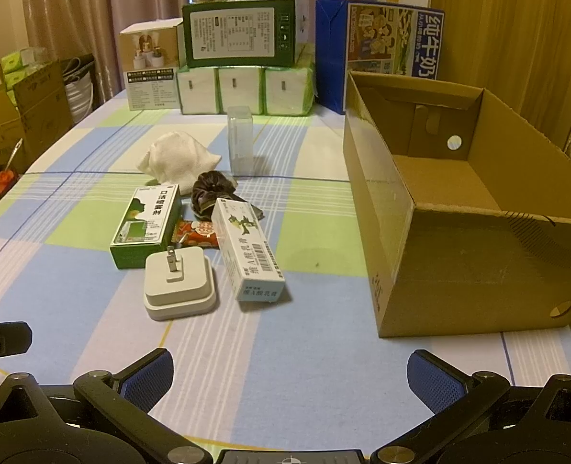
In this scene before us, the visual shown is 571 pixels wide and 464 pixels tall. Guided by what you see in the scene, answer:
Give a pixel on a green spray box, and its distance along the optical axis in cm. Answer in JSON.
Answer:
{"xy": [147, 224], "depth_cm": 35.8}

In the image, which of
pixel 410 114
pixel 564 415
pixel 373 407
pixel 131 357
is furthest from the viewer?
pixel 410 114

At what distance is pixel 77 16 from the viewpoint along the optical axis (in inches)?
55.31

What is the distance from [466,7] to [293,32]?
459mm

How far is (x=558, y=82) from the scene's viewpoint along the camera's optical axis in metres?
0.708

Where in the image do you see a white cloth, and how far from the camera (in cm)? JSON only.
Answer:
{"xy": [177, 154], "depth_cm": 43.7}

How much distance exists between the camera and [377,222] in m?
0.300

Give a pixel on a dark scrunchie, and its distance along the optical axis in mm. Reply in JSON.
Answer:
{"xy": [209, 188], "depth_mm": 413}

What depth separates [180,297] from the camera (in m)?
0.292

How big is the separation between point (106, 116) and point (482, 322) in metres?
0.794

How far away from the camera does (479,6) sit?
638mm

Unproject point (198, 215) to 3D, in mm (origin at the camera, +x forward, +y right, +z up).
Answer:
(405, -99, 20)

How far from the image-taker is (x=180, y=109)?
699 mm

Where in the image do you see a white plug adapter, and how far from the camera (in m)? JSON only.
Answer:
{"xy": [179, 284], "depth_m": 0.295}

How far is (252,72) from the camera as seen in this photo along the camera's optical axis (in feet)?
1.989

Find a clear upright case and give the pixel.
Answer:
(240, 139)

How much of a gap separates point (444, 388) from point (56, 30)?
7.374ft

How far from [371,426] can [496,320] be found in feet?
0.473

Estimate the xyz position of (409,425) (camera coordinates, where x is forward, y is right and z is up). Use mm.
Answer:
(222, 90, -139)

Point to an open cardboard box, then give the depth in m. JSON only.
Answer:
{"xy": [474, 217], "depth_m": 0.203}

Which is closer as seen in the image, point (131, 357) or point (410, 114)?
point (131, 357)

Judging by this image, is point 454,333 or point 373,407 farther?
point 454,333

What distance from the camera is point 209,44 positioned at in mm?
583
